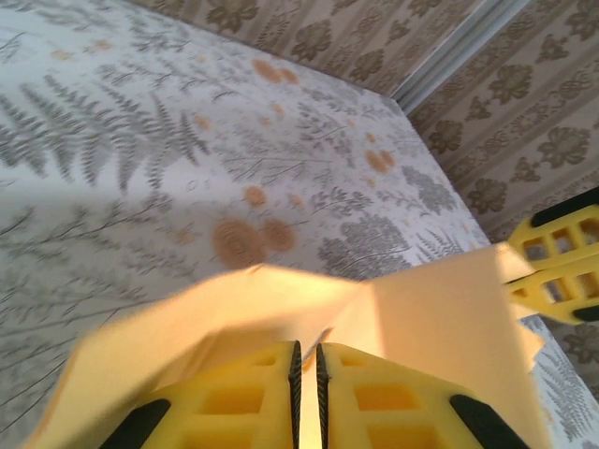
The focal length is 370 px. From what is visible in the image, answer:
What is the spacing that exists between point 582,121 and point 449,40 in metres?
0.261

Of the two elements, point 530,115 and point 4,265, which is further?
point 530,115

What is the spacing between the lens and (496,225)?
646mm

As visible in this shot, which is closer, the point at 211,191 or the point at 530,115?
the point at 211,191

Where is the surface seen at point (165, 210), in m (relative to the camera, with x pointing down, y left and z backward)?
(-0.010, 0.092, -0.244)

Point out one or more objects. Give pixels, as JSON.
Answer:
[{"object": "paper box", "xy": [421, 310]}]

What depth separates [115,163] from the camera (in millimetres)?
241

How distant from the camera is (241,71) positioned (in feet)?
1.335

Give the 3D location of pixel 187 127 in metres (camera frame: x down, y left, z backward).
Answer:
(-0.081, 0.096, -0.302)

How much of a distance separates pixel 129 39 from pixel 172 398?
1.129 ft

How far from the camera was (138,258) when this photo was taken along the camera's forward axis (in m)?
0.214

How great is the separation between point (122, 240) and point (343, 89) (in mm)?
448

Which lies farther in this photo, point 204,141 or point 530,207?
point 530,207

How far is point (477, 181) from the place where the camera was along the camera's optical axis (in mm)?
665

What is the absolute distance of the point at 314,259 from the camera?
31.0cm

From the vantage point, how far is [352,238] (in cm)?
36.1

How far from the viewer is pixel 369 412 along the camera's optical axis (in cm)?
6.0

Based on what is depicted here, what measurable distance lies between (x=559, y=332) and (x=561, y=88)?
0.390 meters
